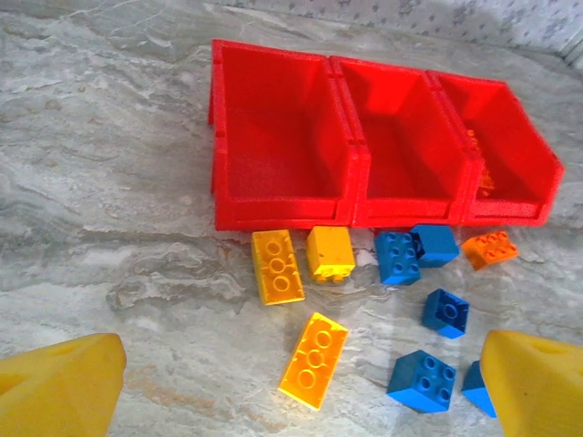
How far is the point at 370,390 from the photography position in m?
0.284

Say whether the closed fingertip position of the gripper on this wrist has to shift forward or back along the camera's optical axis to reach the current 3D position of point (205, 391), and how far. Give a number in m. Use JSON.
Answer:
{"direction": "forward", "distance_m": 0.161}

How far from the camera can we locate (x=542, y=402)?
7.1cm

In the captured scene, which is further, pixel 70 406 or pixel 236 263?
pixel 236 263

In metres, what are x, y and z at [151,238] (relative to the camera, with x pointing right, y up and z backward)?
(-0.123, -0.016, -0.304)

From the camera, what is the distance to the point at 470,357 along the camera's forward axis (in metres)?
0.321

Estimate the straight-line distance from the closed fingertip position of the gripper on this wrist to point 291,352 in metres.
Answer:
0.204

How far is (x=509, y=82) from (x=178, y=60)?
546 mm

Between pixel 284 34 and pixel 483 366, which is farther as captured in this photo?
pixel 284 34

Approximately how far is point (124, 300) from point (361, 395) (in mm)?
198

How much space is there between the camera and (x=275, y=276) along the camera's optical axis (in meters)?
0.295

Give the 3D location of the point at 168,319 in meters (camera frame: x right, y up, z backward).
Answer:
(-0.098, -0.077, -0.273)

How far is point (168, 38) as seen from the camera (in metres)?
0.444

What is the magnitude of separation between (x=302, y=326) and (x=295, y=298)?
0.031 metres

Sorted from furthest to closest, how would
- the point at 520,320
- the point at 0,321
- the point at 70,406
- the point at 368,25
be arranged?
the point at 368,25
the point at 520,320
the point at 0,321
the point at 70,406

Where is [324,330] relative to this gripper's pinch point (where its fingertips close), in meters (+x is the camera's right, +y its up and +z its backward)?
(0.021, -0.053, -0.189)

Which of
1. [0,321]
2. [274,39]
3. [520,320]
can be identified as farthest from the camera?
[274,39]

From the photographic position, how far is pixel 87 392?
0.079 meters

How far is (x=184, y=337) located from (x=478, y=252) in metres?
0.295

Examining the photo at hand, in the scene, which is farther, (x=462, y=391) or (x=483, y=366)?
(x=462, y=391)

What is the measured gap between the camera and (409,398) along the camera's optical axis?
269 millimetres

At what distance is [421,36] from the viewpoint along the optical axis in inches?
24.20

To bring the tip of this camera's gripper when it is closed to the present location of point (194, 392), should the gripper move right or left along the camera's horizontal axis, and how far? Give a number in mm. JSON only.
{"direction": "left", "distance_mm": 73}

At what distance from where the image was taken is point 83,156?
1.074ft

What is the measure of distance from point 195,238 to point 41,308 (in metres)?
0.121

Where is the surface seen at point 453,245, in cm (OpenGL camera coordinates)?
(15.2, -2.5, -34.3)

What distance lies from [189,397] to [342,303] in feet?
0.471
